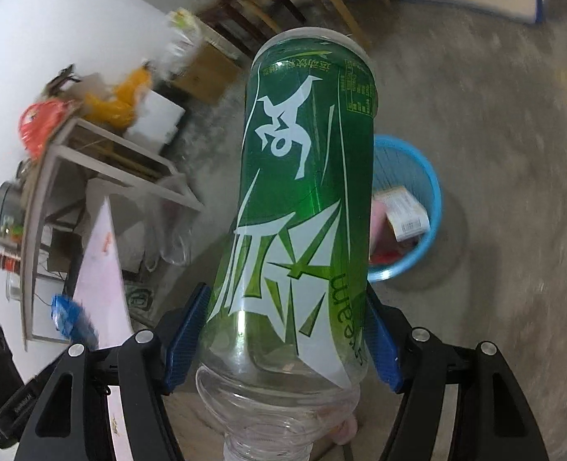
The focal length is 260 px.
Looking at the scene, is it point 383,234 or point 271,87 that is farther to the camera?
point 383,234

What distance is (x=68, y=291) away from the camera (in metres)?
0.944

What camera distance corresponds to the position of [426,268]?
1.629ft

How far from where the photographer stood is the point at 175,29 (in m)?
1.424

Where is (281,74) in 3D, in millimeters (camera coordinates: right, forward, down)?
(-1, 84, -60)

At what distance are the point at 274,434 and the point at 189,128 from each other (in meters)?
1.644

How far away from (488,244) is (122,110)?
190.0 centimetres

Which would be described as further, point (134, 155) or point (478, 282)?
point (134, 155)

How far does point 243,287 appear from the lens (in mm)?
80

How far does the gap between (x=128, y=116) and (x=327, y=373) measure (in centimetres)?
178.9

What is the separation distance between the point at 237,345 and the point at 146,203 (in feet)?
4.331

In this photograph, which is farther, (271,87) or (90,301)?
(90,301)

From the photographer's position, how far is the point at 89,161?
2.189 ft

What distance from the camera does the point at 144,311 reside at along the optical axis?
3.946 feet

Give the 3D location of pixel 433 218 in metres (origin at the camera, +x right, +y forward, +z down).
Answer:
(0.216, 0.321, -0.016)

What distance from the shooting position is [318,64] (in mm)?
80

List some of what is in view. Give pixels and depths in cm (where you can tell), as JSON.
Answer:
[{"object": "green-labelled plastic bottle", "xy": [304, 196], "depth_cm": 8.2}, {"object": "blue wastebasket", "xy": [428, 196]}]

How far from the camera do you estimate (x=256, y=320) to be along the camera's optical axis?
7.6 centimetres
